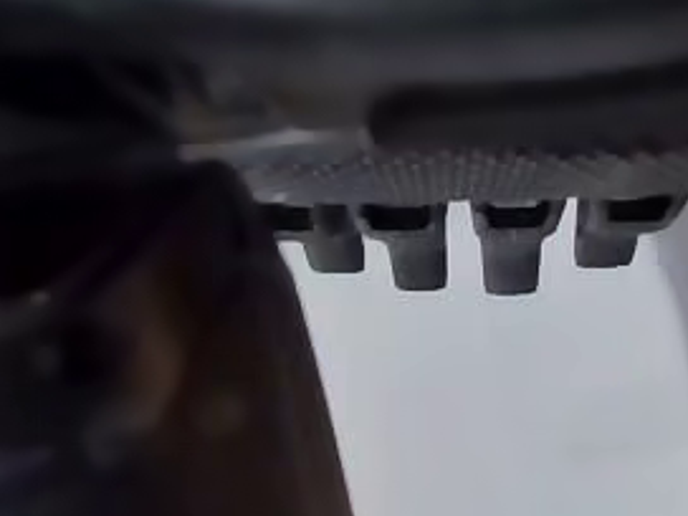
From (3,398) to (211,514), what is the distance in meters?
0.02

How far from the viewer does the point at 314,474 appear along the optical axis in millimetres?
72

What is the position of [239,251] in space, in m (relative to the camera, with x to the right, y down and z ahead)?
(-0.009, 0.000, 0.065)

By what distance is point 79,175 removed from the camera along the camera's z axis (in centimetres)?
6.0

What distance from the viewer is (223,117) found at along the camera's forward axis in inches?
2.37

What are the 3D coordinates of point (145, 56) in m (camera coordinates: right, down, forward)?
(-0.014, -0.014, 0.056)

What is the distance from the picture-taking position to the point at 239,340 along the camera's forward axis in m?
0.06

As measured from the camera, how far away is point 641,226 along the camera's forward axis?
4.62 inches

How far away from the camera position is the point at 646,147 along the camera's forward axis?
0.204 ft

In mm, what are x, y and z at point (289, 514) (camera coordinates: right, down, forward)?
(-5, 23, 67)

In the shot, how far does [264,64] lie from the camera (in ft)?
0.19

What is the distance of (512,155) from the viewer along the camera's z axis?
0.216ft

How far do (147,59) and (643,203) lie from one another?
0.07m

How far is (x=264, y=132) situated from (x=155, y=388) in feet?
0.07

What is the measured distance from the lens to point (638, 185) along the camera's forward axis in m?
0.08

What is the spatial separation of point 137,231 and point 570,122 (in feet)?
0.11

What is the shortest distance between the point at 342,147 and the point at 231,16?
14 millimetres
